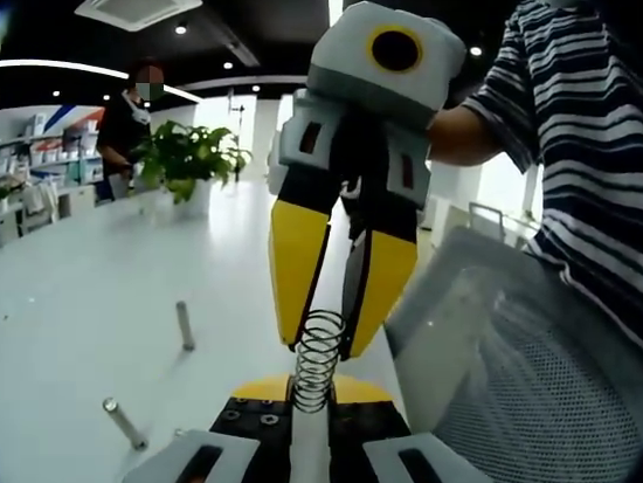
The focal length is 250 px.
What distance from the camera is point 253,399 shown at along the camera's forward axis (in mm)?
77

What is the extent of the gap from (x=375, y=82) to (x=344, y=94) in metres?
0.020

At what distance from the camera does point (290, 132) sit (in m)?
0.107

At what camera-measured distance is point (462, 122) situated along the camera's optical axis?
25.7cm

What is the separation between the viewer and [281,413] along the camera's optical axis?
0.071 metres

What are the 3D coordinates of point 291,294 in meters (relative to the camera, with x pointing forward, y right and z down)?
(0.076, -0.009, 0.016)

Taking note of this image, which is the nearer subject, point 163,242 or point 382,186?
point 382,186

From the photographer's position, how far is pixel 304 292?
7.7 cm

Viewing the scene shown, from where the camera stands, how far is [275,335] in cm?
27.4

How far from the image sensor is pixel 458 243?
0.883ft

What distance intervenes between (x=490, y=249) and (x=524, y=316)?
8.6cm

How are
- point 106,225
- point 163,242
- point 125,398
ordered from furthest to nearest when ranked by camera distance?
1. point 106,225
2. point 163,242
3. point 125,398

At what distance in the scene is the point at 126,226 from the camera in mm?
598

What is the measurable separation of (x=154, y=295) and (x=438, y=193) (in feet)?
16.184

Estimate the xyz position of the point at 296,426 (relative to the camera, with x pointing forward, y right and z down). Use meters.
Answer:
(0.161, -0.020, 0.151)

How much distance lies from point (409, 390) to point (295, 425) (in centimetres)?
14.2

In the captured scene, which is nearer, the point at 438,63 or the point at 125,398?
the point at 438,63

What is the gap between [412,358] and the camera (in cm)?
26.5

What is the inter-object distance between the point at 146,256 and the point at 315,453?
1.570 feet

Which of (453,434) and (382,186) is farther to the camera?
(453,434)

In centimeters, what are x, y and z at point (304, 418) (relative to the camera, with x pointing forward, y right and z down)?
(17.1, -1.4, 14.9)

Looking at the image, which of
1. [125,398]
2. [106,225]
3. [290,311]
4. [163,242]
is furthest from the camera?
[106,225]

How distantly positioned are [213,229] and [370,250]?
635 millimetres
